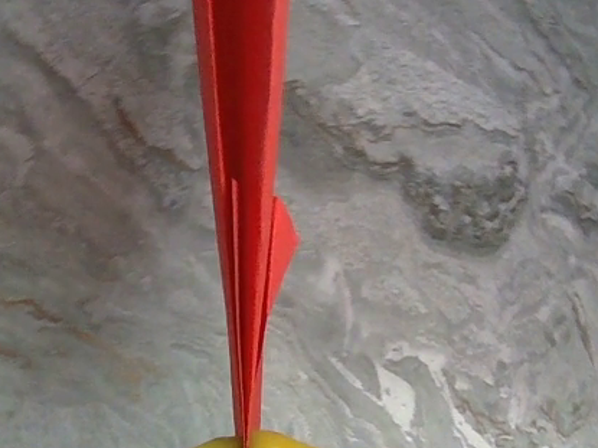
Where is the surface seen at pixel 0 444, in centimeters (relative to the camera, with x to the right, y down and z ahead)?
(-8.9, 6.6, 15.7)

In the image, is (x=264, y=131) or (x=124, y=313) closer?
(x=264, y=131)

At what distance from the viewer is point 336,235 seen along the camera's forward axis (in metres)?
0.26

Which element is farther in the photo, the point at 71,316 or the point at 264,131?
the point at 71,316

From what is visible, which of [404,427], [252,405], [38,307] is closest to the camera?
[252,405]

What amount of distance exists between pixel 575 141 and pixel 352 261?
9.56 inches

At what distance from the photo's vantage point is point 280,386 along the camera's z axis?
22.6cm

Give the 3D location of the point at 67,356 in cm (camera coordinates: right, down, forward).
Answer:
(-7.5, 4.3, 17.3)

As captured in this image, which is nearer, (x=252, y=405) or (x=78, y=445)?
(x=252, y=405)

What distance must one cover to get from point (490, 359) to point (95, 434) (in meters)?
0.23

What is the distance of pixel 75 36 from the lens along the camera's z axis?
7.54 inches

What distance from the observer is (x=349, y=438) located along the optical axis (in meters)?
0.25

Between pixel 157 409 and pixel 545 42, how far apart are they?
14.30 inches

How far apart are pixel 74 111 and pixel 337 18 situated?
0.477 feet

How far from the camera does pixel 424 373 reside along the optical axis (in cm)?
28.3

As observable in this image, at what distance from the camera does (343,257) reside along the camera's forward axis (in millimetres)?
259

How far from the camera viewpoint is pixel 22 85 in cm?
17.7

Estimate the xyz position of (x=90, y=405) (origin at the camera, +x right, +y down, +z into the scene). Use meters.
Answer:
(-0.069, 0.060, 0.176)

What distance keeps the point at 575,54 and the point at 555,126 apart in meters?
0.07

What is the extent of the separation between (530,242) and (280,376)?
0.21m

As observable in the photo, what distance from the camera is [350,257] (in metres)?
0.26

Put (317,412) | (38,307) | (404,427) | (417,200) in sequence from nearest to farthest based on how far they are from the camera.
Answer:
(38,307) < (317,412) < (404,427) < (417,200)

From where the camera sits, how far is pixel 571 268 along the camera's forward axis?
39.2 cm
